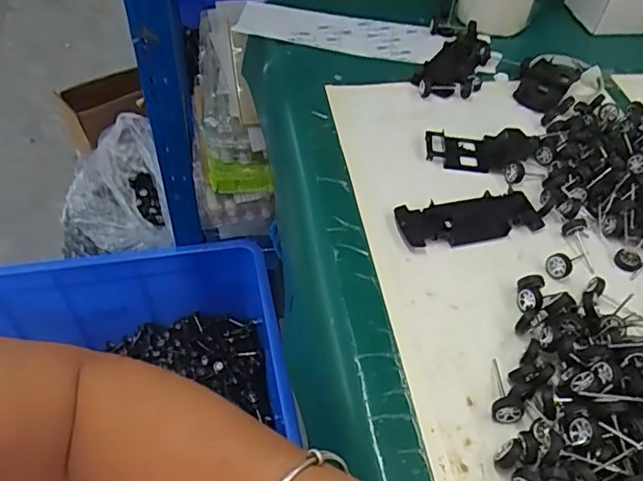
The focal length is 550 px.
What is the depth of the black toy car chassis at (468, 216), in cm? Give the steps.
Opposite edges: (400, 234), (540, 213)
Physical span ≈ 12.0 cm
Span in pixels = √((540 − 400)² + (234 − 213)²) = 142 px
Depth = focal length × physical span / span in pixels = 550 × 12.0 / 142 = 46.5 cm
